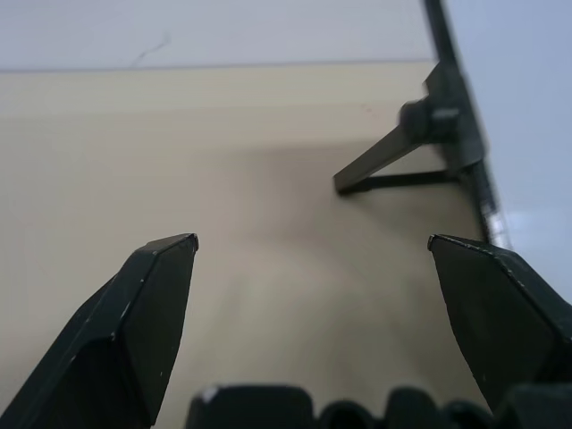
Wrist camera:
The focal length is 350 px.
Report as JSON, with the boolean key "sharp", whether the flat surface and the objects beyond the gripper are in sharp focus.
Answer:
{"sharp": false}
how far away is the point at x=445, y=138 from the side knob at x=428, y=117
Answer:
9 mm.
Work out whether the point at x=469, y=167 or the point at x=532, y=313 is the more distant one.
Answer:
The point at x=469, y=167.
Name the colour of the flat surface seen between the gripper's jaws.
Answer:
The surface is beige.
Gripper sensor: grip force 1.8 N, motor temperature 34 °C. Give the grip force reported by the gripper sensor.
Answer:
The reported grip force is 1.8 N.
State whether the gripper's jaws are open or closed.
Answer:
The gripper's jaws are open.
